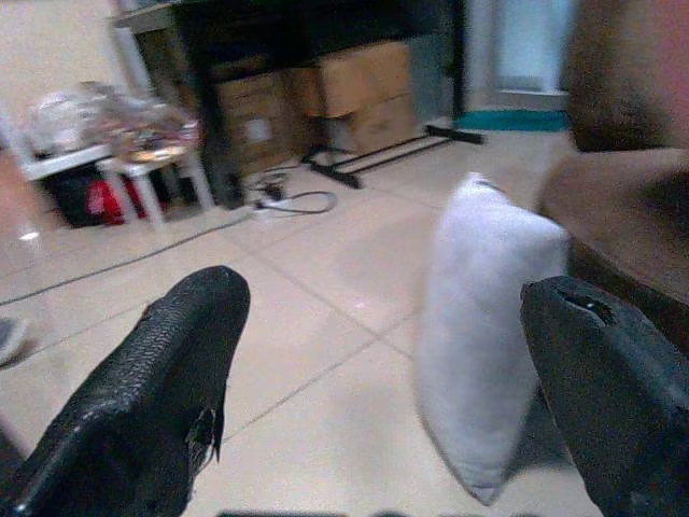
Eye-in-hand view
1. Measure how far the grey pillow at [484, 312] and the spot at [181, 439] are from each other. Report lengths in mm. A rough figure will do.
489
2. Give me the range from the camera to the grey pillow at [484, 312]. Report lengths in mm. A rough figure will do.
519
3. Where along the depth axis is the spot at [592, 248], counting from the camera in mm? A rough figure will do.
482
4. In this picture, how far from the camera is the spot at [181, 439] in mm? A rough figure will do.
68
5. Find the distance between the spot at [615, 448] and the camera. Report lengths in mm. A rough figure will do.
69
